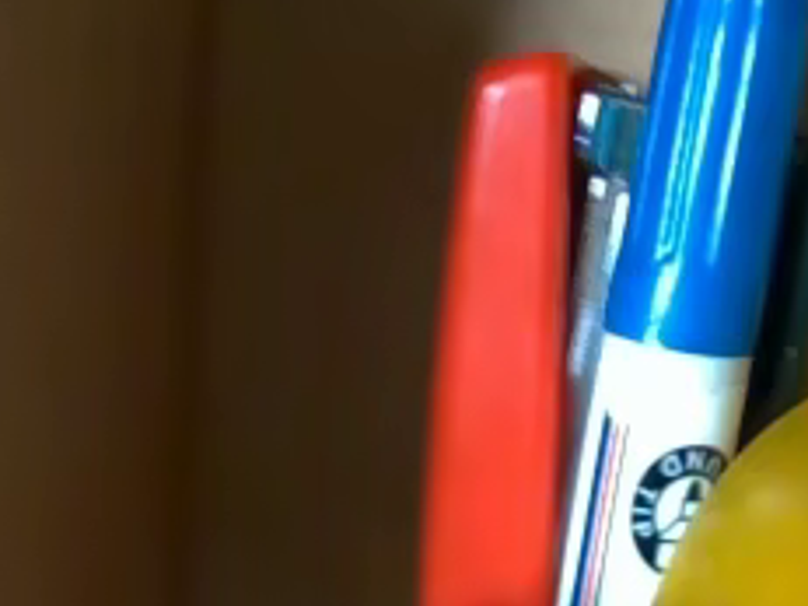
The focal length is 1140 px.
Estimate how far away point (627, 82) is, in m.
0.121
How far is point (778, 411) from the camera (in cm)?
11.8
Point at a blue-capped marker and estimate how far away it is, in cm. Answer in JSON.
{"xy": [694, 271], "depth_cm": 10.7}
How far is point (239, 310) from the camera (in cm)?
14.7
